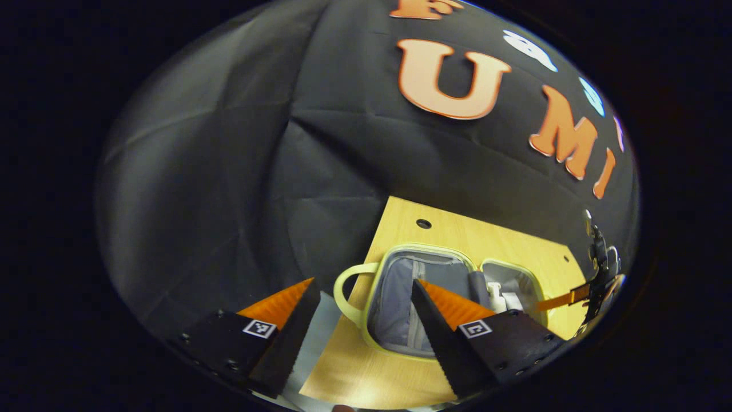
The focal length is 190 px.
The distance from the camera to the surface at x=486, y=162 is 50.7 cm.
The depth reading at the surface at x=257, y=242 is 59.6 cm.
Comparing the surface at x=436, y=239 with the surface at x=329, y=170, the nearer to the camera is the surface at x=436, y=239.
